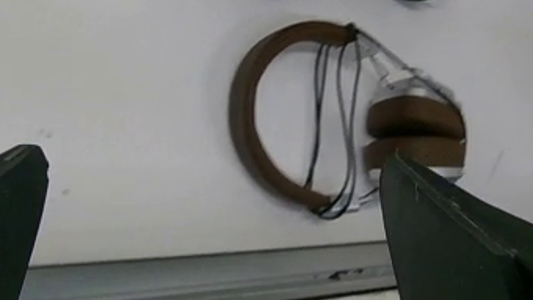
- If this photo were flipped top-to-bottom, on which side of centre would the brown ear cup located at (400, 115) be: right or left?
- right
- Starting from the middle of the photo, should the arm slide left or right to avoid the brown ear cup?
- left
